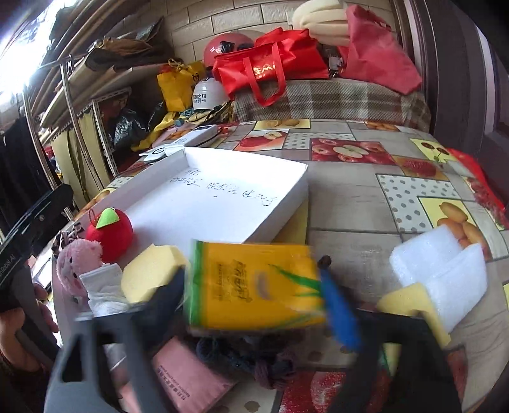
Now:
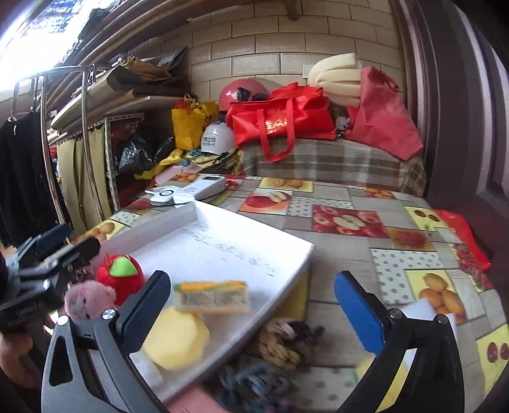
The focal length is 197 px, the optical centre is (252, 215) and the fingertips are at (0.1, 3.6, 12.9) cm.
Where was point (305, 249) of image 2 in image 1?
[300, 170]
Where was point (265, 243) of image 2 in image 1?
[257, 172]
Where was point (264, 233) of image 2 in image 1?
[256, 161]
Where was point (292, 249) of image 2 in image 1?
[286, 173]
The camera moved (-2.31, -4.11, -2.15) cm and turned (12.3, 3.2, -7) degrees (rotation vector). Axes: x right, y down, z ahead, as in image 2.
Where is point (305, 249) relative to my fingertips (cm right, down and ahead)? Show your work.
In image 1: (300, 170)
Lens distortion: too large to triangulate
Depth ≈ 25.1 cm
Right of the camera ≈ 7.0 cm
Down from the camera ≈ 4.5 cm
From the fingertips = (right, down, depth) - fingertips = (7.0, 4.5, 25.1) - (0.1, 3.6, 12.9) = (6.9, 0.9, 12.2) cm
Between the fingers? no
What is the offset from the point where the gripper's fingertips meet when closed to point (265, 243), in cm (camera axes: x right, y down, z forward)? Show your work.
In image 1: (257, 172)
Lens distortion: small
Corrected for the turn = (257, 172) rotated by (-12.3, -3.2, 7) degrees = (249, 215)
Disparity in y = 215 - 243 = -28 px
Pixels from centre = 215 - 215 = 0 px
Depth = (focal length · move down - pixels from centre · move ahead) / disparity = (197 · (-4.11) - 0 · (-2.15)) / (-28) = (-809.67 - 0) / (-28) = -809.67 / (-28) = 28.9 cm
Right of the camera = (x - centre x) · depth / focal length = (265 - 252) · 28.9 / 197 = 1.9 cm
Down from the camera = (y - centre y) · depth / focal length = (243 - 215) · 28.9 / 197 = 4.1 cm
From the fingertips = (right, down, depth) - fingertips = (1.9, 4.1, 28.9) - (0.1, 3.6, 12.9) = (1.8, 0.5, 16.0) cm
Between the fingers? no
